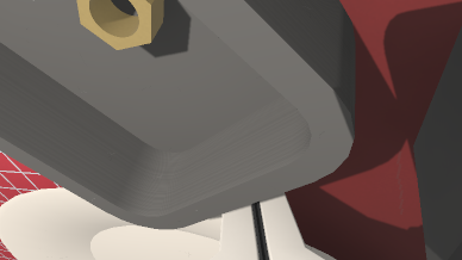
Measured at the fingertips, my distance to the tray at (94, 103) is 6 cm.
In the gripper's forward direction, the gap from the tips to the spot at (88, 84) measures 2 cm.
The gap from the gripper tips to the nut is around 7 cm.
The spot at (88, 84) lies to the gripper's left.
The distance from the fingertips to the spot at (407, 205) is 5 cm.
